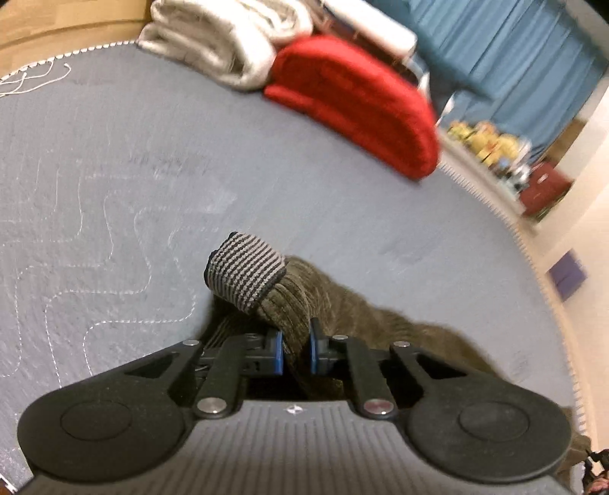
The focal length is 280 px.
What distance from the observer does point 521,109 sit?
143.3 centimetres

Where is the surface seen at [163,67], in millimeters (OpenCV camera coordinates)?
(-433, -601, 687)

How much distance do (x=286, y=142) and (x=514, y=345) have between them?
0.758 metres

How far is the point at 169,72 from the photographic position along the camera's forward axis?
2.218 ft

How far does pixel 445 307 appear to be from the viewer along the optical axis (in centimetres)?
48.7

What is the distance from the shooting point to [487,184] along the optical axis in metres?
1.279

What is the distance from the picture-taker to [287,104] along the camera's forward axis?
0.796m

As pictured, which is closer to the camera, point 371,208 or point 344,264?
point 344,264

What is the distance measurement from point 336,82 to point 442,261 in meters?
0.568

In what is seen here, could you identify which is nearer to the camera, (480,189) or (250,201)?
(250,201)

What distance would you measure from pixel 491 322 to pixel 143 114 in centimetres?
90.1

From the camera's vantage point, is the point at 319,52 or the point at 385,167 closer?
the point at 319,52

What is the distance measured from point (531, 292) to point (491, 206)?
676 millimetres

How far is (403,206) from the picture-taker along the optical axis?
69.8 cm

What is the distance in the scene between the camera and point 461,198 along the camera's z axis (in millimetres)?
1092

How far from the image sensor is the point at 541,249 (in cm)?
129.5

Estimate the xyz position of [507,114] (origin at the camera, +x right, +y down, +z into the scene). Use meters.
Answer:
(1.584, -1.063, 1.509)

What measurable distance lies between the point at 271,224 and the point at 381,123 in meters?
0.559

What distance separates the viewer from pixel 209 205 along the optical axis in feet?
1.276

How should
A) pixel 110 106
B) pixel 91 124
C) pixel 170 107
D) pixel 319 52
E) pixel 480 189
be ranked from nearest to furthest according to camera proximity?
pixel 91 124
pixel 110 106
pixel 170 107
pixel 319 52
pixel 480 189

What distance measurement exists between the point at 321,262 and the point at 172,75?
73.8cm

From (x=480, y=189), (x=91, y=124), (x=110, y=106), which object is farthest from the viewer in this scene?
(x=480, y=189)

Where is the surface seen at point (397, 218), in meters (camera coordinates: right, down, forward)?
(0.234, -0.085, 0.632)
